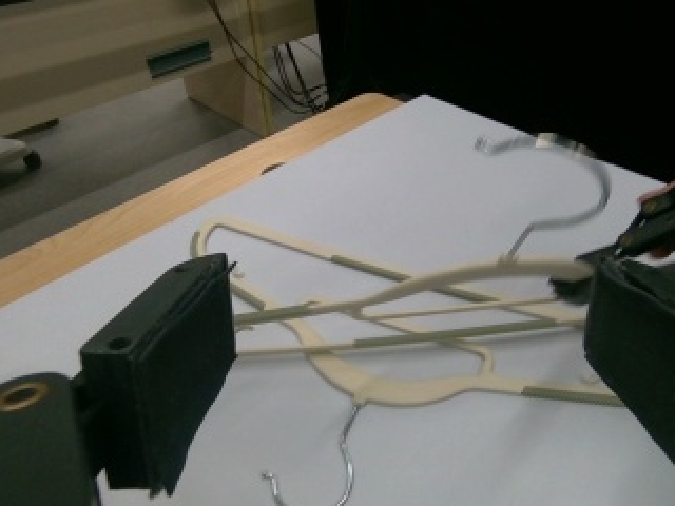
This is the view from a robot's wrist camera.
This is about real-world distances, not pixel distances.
What distance is there between pixel (425,448) and pixel (403,173)? Use a full sentence. The vector from pixel (425,448) to pixel (403,173) has a length of 31 cm.
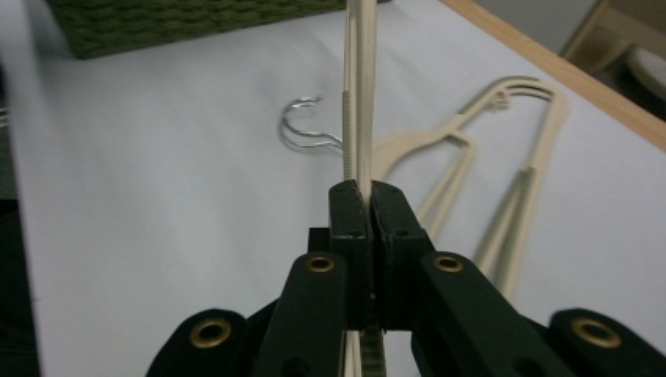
What distance is there between pixel (316,112) and pixel (396,308)? Use a full sentence. The vector from pixel (316,112) to pixel (396,308) has a length of 25 cm.
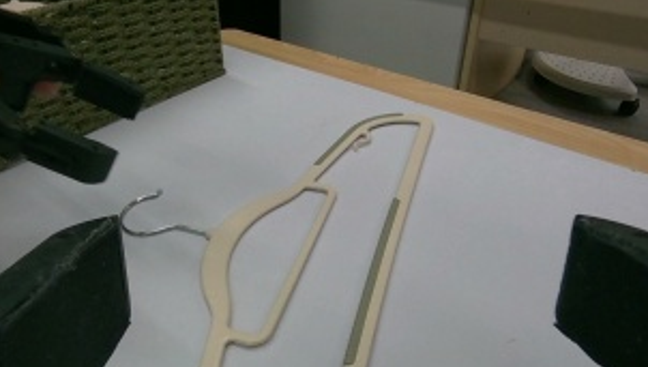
What distance is there between pixel (41,185) and pixel (494,69)? Use a full sentence. The vector from pixel (41,185) to pixel (494,69) has a length of 165 cm.
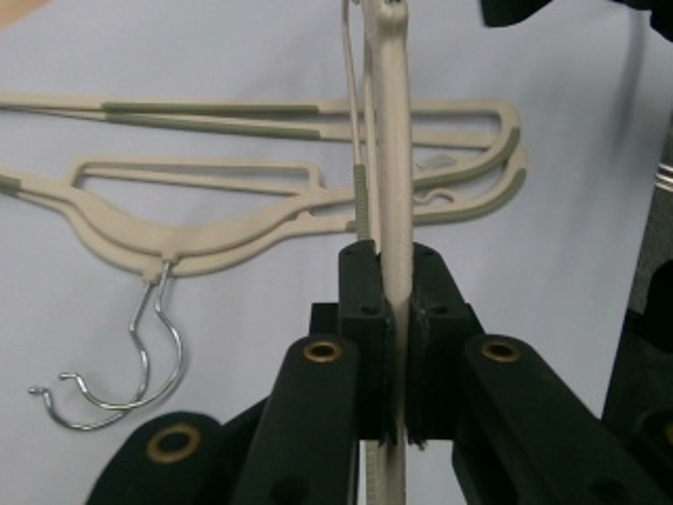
What distance is there between pixel (55,129) and pixel (36,19)? Use a full sentence. The vector from pixel (55,129) to pixel (36,19) has a length of 14 cm.
